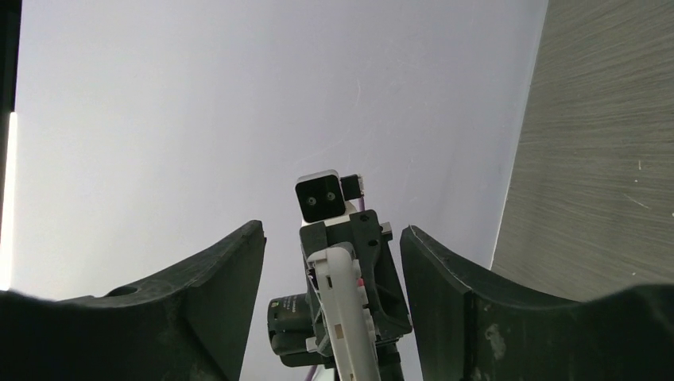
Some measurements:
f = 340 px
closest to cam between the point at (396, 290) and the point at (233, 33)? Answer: point at (396, 290)
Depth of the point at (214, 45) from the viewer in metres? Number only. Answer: 0.644
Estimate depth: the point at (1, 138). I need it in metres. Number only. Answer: 0.640
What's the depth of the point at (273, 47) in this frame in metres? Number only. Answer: 0.651
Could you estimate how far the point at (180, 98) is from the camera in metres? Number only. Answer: 0.651
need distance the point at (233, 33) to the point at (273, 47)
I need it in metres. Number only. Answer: 0.078
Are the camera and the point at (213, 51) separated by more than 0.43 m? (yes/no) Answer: Yes
